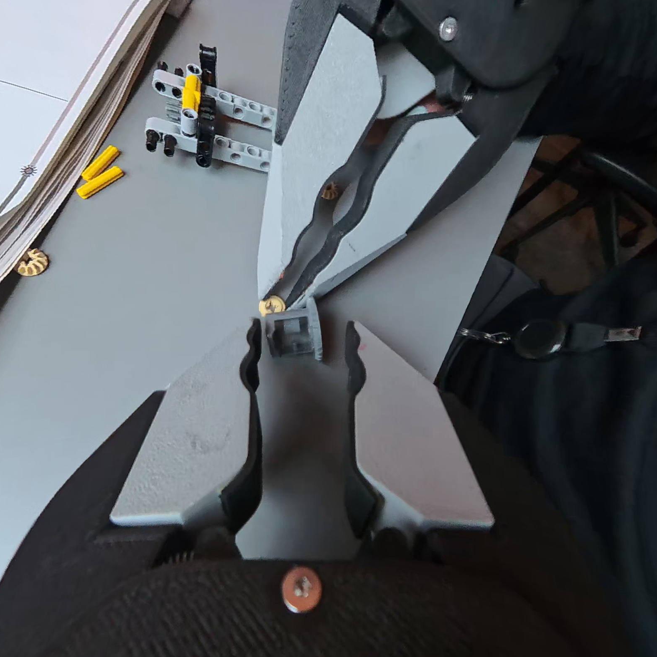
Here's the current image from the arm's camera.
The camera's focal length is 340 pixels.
Range to the point at (610, 551)?
16.0cm
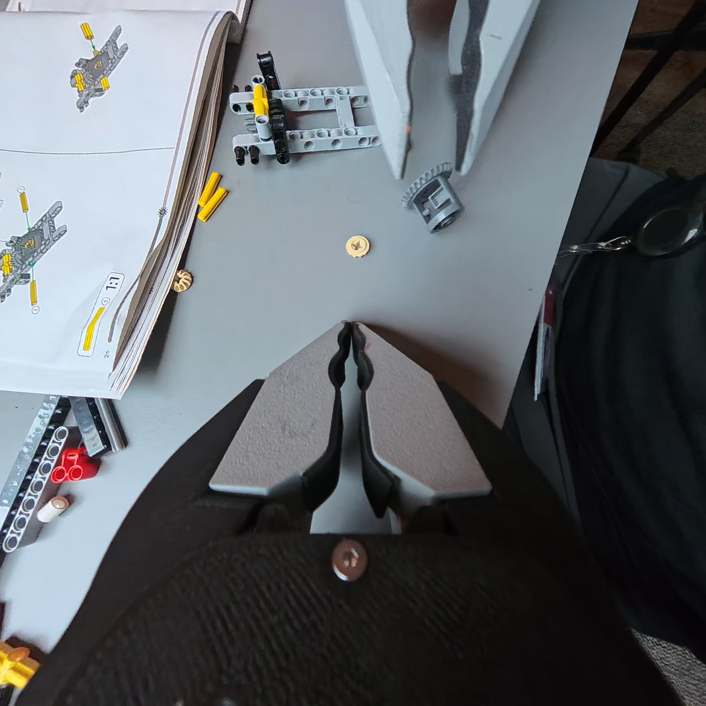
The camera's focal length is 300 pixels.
Range to the point at (359, 224)?
17.0cm
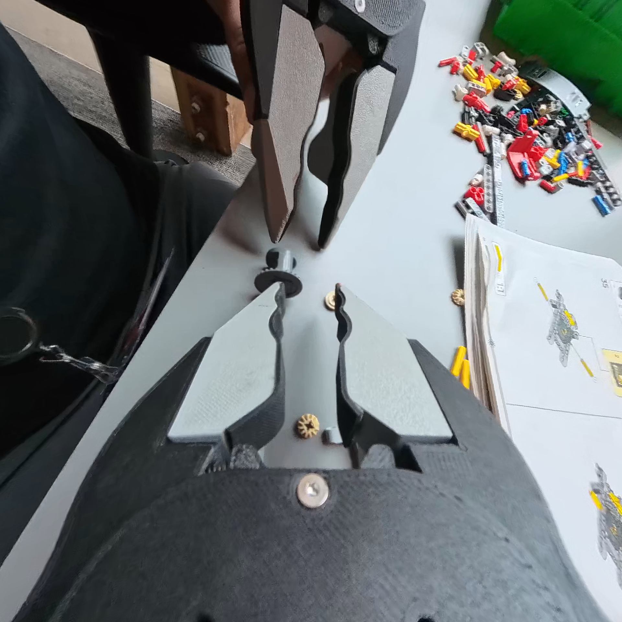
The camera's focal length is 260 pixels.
Range to the point at (520, 46)?
33.4cm
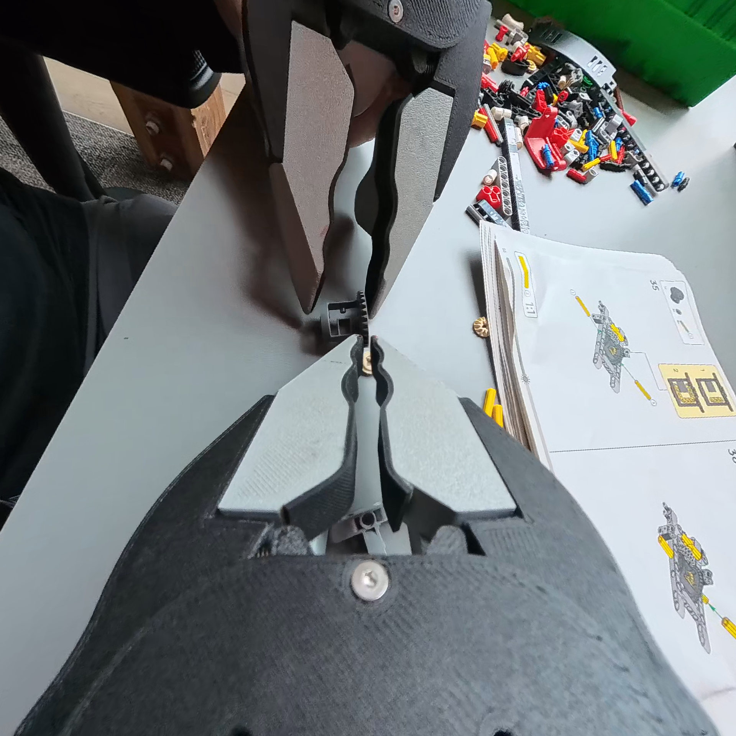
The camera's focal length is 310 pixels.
Range to the point at (666, 194)?
29.2cm
